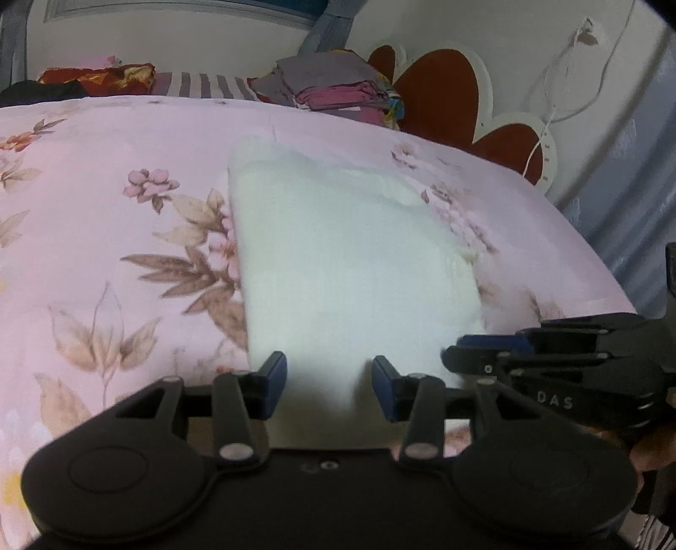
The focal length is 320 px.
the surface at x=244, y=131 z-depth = 0.344 metres
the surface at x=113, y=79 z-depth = 0.759 metres
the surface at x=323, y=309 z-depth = 0.176 metres
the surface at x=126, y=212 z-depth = 0.195 metres
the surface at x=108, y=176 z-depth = 0.210 metres
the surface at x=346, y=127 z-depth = 0.484 metres
